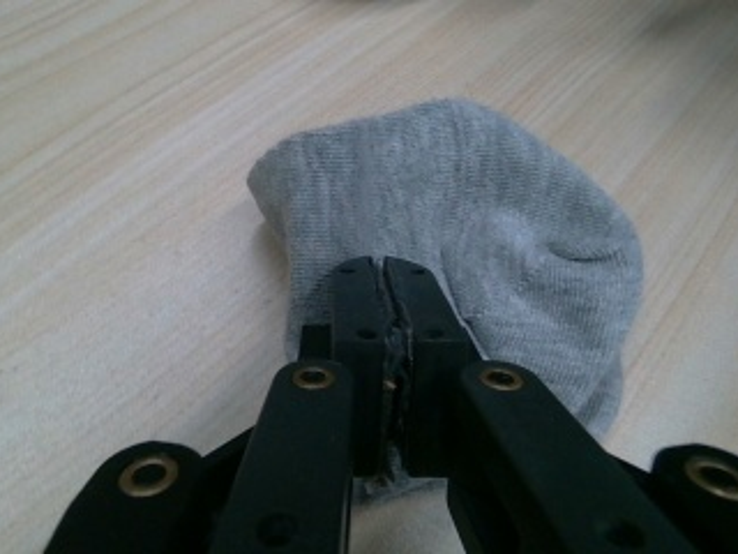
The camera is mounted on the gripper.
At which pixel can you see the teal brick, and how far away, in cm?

can't see any teal brick

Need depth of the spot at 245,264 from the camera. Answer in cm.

12.2 cm

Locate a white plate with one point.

no white plate in this image

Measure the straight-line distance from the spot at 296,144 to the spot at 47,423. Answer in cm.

7.6 cm

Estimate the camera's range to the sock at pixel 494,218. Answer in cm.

10.7 cm

